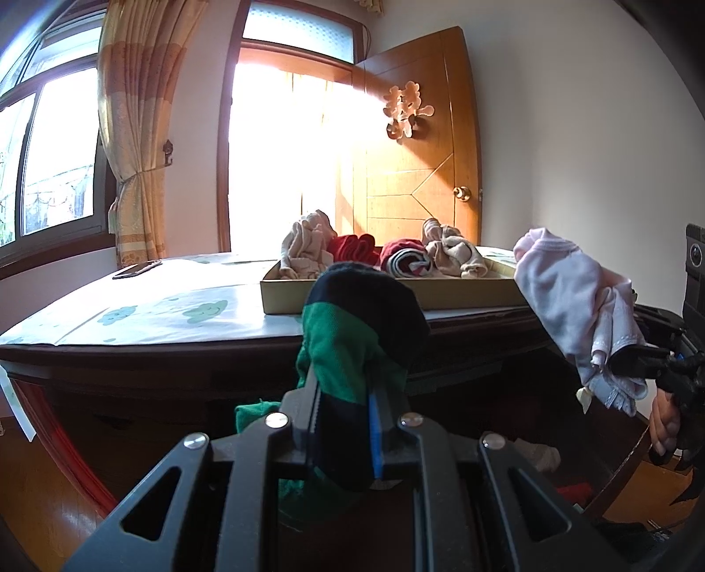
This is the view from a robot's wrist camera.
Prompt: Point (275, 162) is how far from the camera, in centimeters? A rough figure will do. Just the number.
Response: 264

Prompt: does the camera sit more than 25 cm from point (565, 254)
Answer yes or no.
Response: no

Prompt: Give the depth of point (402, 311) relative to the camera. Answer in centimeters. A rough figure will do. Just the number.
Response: 12

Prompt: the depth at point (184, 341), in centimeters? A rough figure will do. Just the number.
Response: 17

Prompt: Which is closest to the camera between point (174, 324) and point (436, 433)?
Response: point (436, 433)

